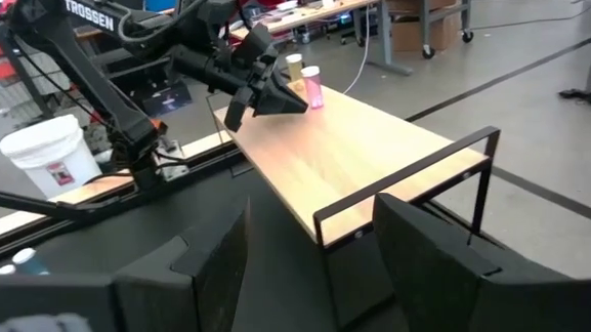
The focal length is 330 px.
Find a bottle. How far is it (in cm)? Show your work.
Location: (310, 72)
Edges: (309, 67), (315, 109)
Apparent size = √((315 − 309)² + (109 − 67)²) = 42 px
Actual size ≈ 6.5 cm
Depth = focal length × actual size / apparent size = 330 × 6.5 / 42 = 51.1 cm
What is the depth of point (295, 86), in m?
0.599
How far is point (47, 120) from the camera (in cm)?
216.1
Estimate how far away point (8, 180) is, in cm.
287.7
